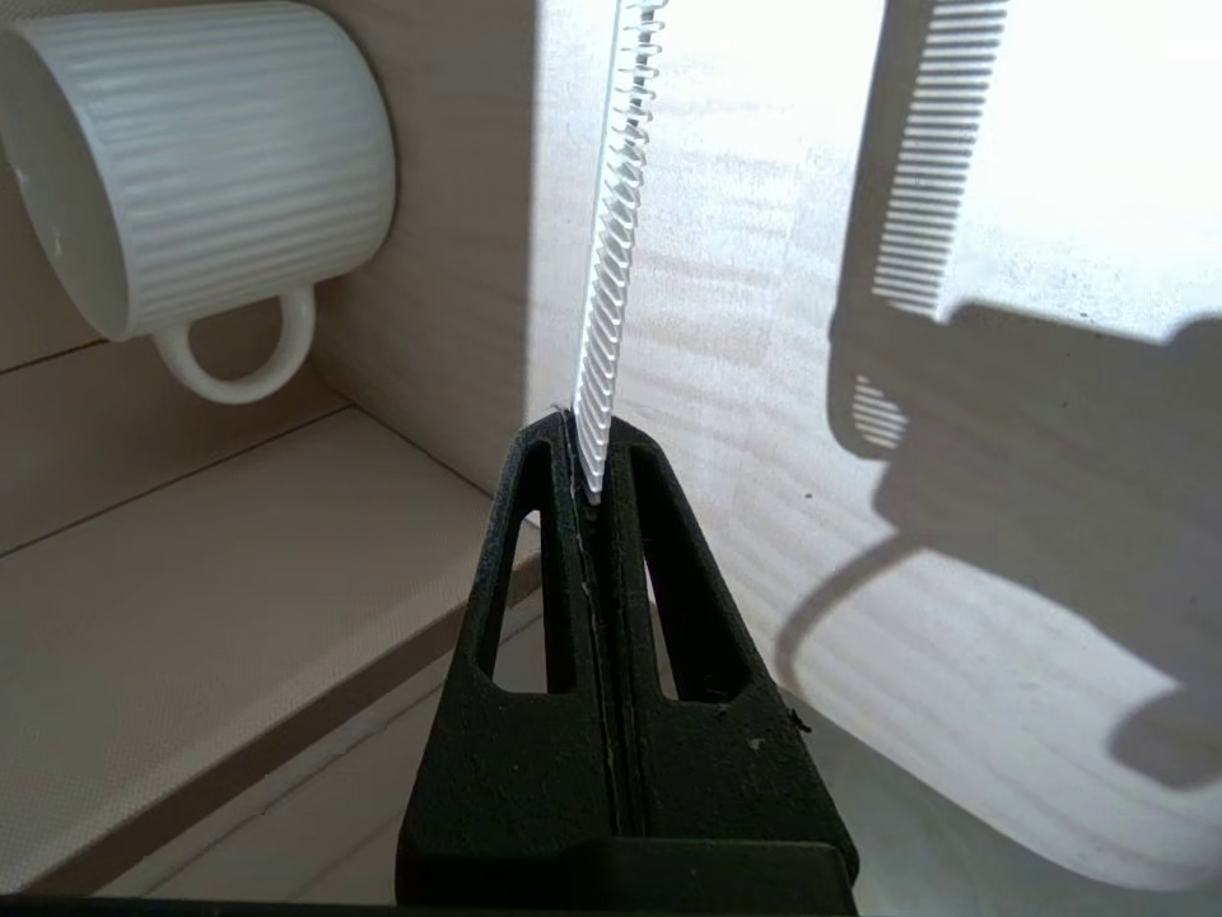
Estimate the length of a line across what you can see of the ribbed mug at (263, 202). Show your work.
True size ≈ 12.6 cm
Edges: (28, 217), (396, 194)
Apparent size = √((396 − 28)² + (217 − 194)²) = 369 px
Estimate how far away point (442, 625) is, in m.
0.27
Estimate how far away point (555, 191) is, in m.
0.23
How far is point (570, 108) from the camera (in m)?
0.22
